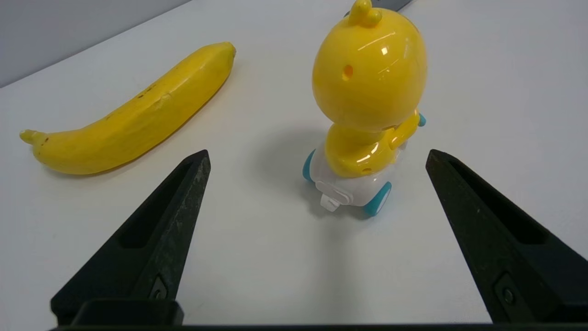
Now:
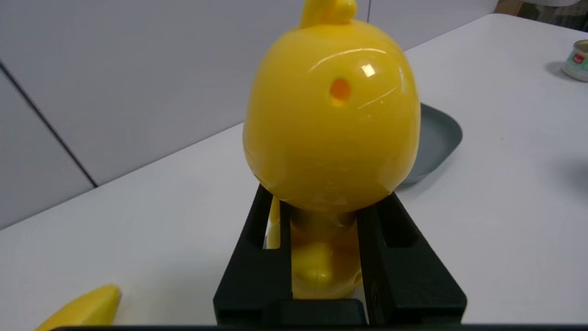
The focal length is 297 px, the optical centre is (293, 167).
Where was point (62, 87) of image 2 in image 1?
out of view
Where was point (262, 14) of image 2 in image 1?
out of view
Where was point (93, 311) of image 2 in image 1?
[219, 52]
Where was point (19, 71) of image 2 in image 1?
out of view
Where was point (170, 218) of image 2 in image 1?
[263, 14]
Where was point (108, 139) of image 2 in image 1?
out of view
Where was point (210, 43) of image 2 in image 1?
out of view
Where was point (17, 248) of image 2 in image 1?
[147, 38]
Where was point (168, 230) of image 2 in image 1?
[262, 22]
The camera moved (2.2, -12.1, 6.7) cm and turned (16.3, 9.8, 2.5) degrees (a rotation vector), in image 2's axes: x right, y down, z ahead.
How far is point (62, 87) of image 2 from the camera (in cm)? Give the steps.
Same point in image 1: out of view, so can't triangulate
Depth ≈ 25.7 cm
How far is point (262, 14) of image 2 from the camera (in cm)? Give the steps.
Same point in image 1: out of view, so can't triangulate
Depth ≈ 33.6 cm
